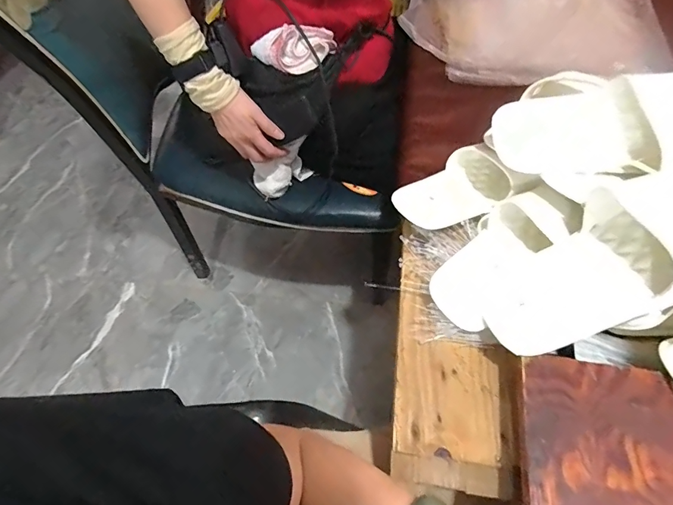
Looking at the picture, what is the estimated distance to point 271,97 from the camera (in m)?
0.61

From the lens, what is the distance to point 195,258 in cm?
104.6

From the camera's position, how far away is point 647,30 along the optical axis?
26.87 inches

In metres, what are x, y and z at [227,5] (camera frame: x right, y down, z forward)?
(-0.147, -0.333, 0.542)

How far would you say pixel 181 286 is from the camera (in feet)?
3.76

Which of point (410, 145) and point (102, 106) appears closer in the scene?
point (410, 145)

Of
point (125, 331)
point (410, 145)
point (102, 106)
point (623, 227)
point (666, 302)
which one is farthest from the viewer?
point (125, 331)

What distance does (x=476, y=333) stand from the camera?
411 mm

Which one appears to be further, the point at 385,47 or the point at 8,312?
the point at 8,312

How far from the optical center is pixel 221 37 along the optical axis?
564 mm

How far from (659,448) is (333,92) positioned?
0.59 m

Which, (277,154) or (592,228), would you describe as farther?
(277,154)

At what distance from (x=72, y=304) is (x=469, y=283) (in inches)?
45.91

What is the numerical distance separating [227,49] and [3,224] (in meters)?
1.22

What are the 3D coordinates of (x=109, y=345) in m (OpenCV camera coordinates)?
(-0.611, 0.251, 1.086)

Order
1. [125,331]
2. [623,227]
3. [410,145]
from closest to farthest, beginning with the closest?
[623,227] → [410,145] → [125,331]

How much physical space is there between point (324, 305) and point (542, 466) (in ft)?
2.62

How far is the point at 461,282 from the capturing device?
1.397 ft

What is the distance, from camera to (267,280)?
115.2 cm

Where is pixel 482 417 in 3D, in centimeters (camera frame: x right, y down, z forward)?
(14.2, 16.0, 39.2)

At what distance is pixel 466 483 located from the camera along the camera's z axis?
373 millimetres

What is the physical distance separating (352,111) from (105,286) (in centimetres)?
91.3

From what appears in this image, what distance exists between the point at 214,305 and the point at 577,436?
37.10 inches
